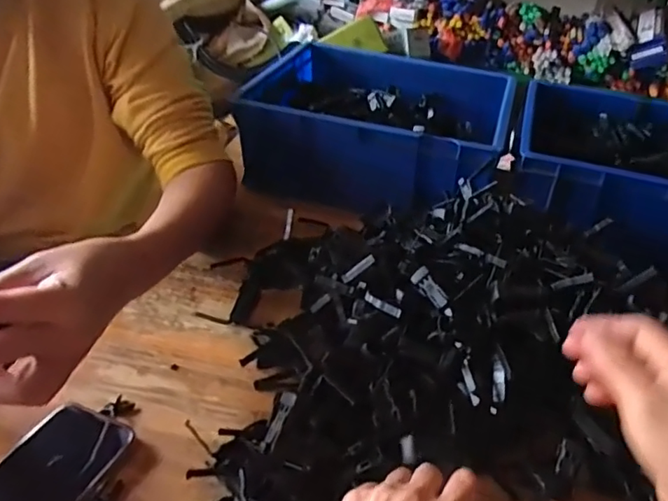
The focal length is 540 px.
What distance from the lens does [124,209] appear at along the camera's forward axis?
2.582ft

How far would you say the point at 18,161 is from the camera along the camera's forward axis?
646mm

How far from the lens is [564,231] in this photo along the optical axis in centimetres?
51.6

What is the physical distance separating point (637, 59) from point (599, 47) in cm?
12.5

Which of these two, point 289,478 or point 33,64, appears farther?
point 33,64

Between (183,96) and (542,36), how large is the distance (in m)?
1.51

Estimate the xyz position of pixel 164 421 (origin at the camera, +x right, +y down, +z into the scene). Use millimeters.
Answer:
(-132, 136, 465)

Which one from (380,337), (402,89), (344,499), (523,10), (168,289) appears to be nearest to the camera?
(344,499)

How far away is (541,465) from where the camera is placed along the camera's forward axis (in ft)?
1.35

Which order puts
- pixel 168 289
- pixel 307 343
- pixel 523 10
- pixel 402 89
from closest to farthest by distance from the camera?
pixel 307 343 < pixel 168 289 < pixel 402 89 < pixel 523 10

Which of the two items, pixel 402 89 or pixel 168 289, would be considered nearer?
pixel 168 289

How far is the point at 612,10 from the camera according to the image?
1.71m

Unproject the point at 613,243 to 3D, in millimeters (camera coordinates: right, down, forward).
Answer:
(322, -7, 587)

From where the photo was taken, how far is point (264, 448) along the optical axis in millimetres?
396

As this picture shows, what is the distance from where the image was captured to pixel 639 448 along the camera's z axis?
0.28 metres

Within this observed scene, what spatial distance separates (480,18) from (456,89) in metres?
1.14

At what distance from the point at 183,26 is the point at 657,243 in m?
1.36

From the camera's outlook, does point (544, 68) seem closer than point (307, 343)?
No

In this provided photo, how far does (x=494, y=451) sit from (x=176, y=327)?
12.35 inches

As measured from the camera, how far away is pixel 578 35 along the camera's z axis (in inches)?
67.88

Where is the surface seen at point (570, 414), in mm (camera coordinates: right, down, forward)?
(189, 130, 417)

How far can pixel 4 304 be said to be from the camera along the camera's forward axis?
0.36 m

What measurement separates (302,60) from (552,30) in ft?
4.35
